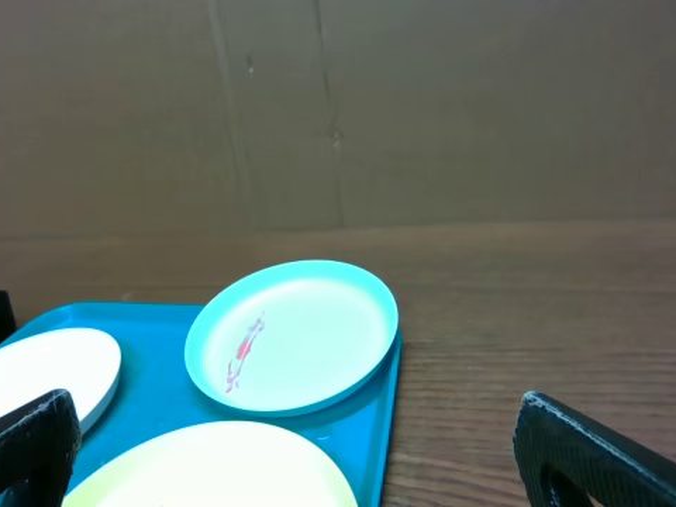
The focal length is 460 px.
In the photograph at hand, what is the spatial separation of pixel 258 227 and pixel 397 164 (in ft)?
0.754

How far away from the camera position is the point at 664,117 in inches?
20.41

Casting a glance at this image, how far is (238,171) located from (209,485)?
0.461 meters

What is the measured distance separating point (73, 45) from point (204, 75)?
0.210 m

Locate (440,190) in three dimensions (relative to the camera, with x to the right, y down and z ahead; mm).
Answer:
(130, -81, 607)

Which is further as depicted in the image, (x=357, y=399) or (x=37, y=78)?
(x=37, y=78)

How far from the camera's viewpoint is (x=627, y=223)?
0.555 metres

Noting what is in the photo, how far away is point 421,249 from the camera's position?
56.5 cm

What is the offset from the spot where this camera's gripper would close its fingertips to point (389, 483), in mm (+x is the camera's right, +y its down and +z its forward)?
(41, 108, 191)

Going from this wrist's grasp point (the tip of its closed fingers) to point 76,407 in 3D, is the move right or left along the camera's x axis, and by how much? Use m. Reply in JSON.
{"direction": "left", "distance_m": 0.208}

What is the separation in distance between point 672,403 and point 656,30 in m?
0.376

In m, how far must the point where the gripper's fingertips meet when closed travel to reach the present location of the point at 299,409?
0.244

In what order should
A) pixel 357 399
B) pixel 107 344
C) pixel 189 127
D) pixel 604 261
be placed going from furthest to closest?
pixel 189 127
pixel 604 261
pixel 107 344
pixel 357 399

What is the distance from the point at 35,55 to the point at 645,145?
0.820m

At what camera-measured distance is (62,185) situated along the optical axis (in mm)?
737

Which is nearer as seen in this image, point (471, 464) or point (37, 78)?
point (471, 464)

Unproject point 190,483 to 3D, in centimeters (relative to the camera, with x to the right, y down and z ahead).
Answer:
(-9.6, 15.0, 28.8)

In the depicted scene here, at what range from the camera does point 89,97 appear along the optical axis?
25.78 inches

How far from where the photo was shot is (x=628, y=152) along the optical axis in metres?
0.542

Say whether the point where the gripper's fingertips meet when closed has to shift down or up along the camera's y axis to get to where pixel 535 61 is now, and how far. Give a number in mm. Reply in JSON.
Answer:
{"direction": "up", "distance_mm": 245}

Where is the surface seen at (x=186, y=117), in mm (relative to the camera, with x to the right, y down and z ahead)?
(-217, -195, 635)

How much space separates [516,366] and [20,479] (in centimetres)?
35.4

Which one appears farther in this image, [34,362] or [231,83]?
[231,83]

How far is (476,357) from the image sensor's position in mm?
381

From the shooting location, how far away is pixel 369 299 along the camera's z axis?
0.423m

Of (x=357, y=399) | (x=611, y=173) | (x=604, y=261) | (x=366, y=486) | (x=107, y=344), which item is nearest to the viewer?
(x=366, y=486)

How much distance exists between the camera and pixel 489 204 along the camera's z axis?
0.602 metres
